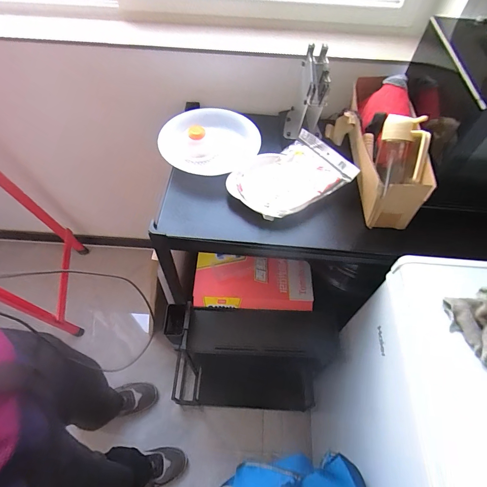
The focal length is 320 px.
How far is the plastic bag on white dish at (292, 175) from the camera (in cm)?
71.0
